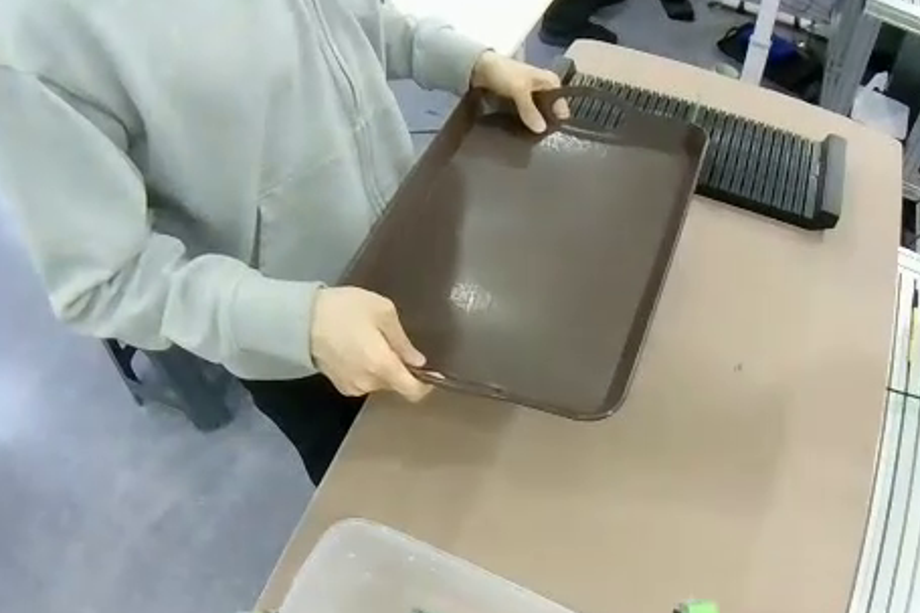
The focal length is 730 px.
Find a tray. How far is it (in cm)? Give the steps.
Position in the image: (520, 251)
Edge pixels: (395, 196), (660, 284)
Apparent size = √((660 − 395)² + (284 − 196)²) = 279 px
Actual size ≈ 28.0 cm
Depth = focal length × actual size / apparent size = 730 × 28.0 / 279 = 73.3 cm
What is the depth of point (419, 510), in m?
0.784
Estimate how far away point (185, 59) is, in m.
0.508
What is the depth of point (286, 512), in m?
1.695
